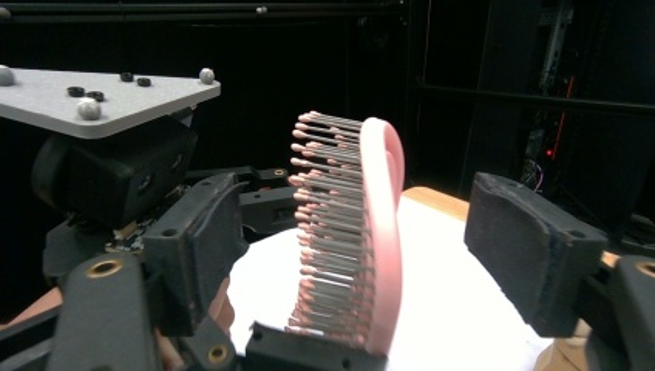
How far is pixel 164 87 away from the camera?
0.120 m

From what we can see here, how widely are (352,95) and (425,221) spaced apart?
102.5 cm

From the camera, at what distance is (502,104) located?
115.1cm

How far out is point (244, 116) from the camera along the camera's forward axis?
1180 mm

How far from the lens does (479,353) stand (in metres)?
0.309

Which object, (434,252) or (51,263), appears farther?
(434,252)

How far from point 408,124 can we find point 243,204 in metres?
1.456

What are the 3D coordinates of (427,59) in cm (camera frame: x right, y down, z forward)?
(42.8, -53.7, 142.9)

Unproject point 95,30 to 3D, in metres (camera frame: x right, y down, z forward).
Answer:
(-0.588, -0.393, 0.844)

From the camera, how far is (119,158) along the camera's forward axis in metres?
0.106

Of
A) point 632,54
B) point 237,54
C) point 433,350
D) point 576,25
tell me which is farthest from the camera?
point 576,25

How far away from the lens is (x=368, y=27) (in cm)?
134.5

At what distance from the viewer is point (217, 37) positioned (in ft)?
3.380

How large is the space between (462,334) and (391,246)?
0.305 meters

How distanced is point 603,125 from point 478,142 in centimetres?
59.3

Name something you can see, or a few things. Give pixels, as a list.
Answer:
- brush [363,238]

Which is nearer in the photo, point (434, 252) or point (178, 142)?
point (178, 142)

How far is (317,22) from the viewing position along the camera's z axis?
3.941 ft
